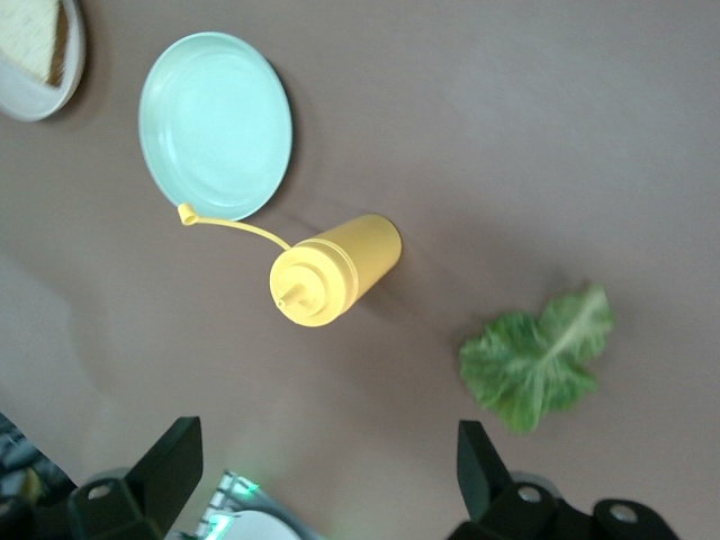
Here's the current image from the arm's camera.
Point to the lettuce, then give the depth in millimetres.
column 540, row 360, 419 millimetres
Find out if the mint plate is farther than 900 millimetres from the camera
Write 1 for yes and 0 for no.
0
